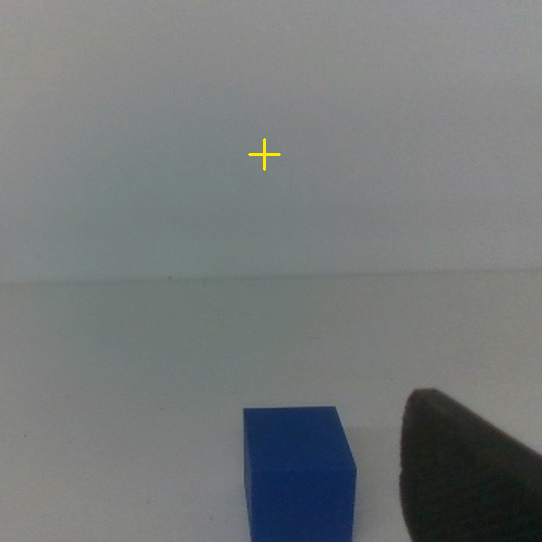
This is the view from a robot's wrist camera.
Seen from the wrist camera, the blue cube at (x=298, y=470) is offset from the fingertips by 6 cm to the right.
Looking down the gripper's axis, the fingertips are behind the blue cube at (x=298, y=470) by 16 cm.
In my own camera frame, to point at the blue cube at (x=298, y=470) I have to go down.
